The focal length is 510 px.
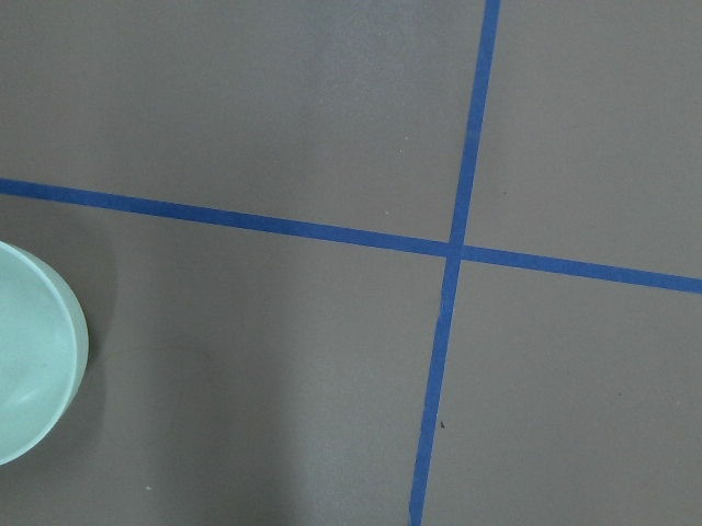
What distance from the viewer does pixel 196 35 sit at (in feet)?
1.101

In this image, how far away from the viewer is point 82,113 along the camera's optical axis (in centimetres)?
33.4

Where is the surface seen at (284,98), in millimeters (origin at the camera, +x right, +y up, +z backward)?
(-45, 110, -340)

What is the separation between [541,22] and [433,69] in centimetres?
8.1

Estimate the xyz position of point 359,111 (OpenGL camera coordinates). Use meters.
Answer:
(0.005, 0.102, -0.342)

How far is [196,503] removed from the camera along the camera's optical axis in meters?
0.349

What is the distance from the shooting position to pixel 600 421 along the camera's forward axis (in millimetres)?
358

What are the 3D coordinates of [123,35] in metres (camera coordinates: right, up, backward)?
(-0.151, 0.149, -0.334)

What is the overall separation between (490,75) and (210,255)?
8.94 inches

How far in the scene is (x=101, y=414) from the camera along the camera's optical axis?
344 millimetres

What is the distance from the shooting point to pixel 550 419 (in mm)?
356

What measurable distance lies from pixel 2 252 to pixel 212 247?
12.9 cm

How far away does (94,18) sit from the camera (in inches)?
13.08

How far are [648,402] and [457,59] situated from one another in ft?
0.905

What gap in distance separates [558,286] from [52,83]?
36.8 centimetres

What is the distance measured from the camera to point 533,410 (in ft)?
1.167

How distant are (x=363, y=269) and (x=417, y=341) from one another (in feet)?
0.206

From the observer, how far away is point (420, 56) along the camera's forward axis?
1.122ft
